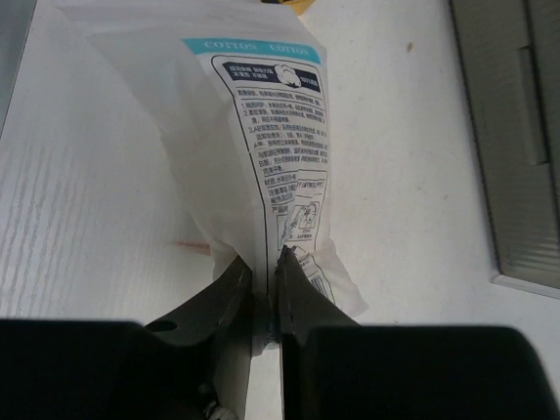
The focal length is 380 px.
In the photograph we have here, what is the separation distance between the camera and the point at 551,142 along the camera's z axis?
0.22m

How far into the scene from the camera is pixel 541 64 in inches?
8.37

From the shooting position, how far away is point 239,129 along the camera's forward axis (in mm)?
131

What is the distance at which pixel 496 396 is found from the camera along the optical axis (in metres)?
0.03

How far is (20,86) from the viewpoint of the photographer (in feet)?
0.58

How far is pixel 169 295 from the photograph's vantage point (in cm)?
20.6

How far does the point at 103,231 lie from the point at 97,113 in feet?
0.19

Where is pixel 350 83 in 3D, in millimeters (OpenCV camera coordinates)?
(44, -79, 240)

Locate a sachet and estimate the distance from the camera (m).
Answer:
[265,140], 0.133 m

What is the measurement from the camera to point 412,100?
0.26 metres

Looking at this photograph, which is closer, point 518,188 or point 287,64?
point 287,64

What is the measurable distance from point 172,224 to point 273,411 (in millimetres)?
129

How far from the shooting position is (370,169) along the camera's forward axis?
0.25 metres

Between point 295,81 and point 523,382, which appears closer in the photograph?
point 523,382

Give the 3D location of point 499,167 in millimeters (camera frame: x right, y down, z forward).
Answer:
(150, -29, 257)

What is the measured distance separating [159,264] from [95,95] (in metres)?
0.09

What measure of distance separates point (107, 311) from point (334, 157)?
15.5 centimetres

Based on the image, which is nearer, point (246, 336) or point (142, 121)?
point (246, 336)
